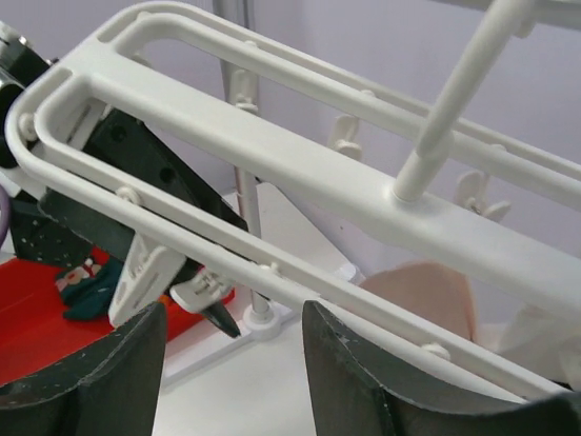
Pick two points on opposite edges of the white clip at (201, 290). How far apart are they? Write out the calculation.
Real size ~ 1.6 cm
Edge pixels: (194, 277), (210, 305)
Size in the image = sqrt((210 - 194)**2 + (305 - 277)**2) = 32 px
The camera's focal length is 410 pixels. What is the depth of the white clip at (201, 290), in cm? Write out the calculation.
Depth = focal length * real size / size in the image = 410 * 1.6 / 32 = 20.5 cm
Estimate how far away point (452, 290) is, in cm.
26.5
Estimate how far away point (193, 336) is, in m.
0.63
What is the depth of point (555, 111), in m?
0.34
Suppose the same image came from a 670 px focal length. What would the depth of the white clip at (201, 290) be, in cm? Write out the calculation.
Depth = focal length * real size / size in the image = 670 * 1.6 / 32 = 33.5 cm
